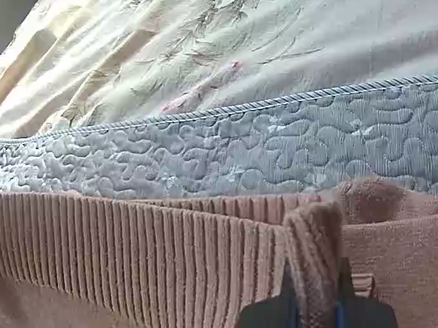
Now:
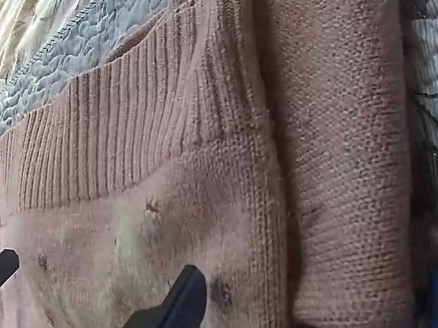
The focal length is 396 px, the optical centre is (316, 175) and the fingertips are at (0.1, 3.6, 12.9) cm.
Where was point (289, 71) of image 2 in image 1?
[427, 302]
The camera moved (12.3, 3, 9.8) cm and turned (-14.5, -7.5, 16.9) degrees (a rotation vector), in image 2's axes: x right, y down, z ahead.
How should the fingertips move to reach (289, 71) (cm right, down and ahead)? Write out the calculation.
Match in image 1: (427, 302)
Lens distortion: too large to triangulate
Depth by eye ≈ 13.3 cm
Right of the camera = (x - centre x) * depth / focal length = (289 - 316) * 13.3 / 396 = -0.9 cm
Down from the camera = (y - centre y) * depth / focal length = (71 - 175) * 13.3 / 396 = -3.5 cm
From the fingertips = (right, down, depth) - fingertips = (-0.9, -3.5, 13.3) - (0.1, 3.6, 12.9) = (-1.0, -7.1, 0.4) cm
Between the fingers? no
